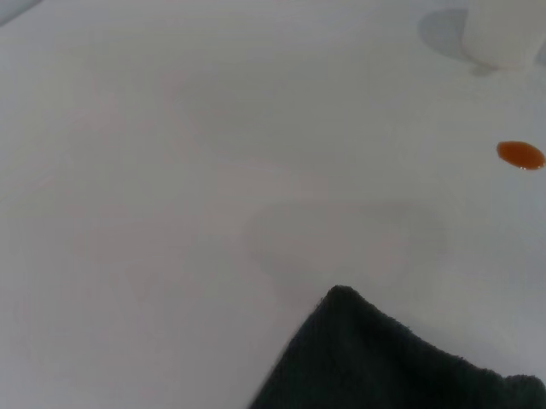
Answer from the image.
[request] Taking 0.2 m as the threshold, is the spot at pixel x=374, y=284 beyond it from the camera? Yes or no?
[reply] Yes.
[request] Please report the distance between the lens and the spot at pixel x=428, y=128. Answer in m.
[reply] 0.322
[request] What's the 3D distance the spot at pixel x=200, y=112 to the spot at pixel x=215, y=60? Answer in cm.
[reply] 5.7
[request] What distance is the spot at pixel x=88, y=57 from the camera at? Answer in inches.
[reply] 13.9
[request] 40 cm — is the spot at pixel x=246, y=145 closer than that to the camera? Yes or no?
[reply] Yes.
